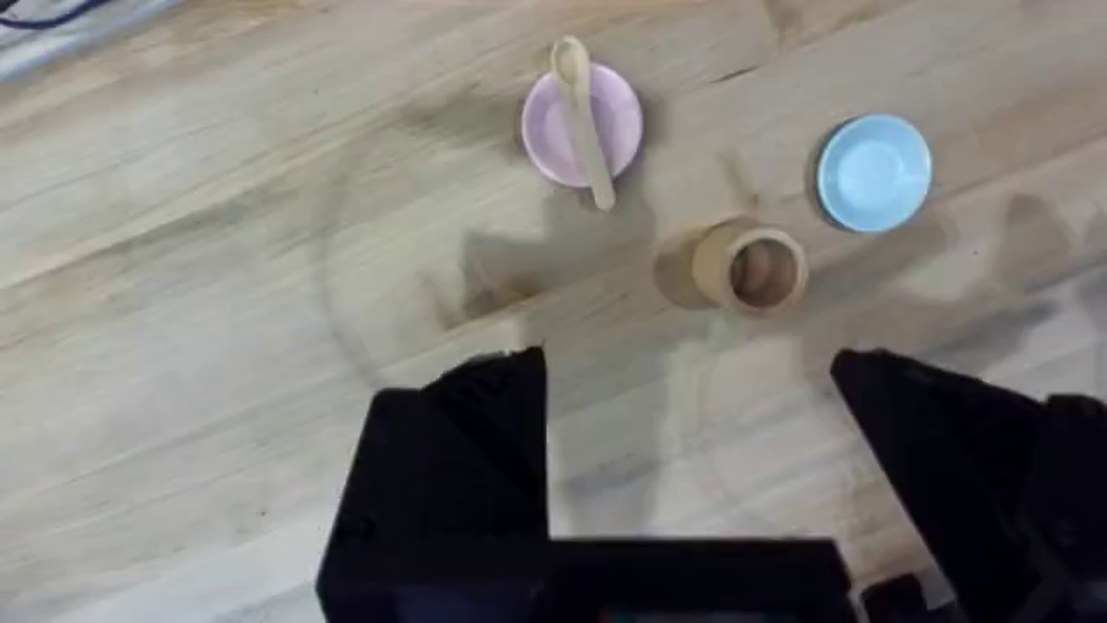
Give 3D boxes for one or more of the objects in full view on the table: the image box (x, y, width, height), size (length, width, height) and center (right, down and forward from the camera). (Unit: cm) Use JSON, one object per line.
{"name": "wooden cup", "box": [692, 220, 116, 95], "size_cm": [6.4, 5.4, 5.7], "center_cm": [12.6, -3.0, 41.8]}

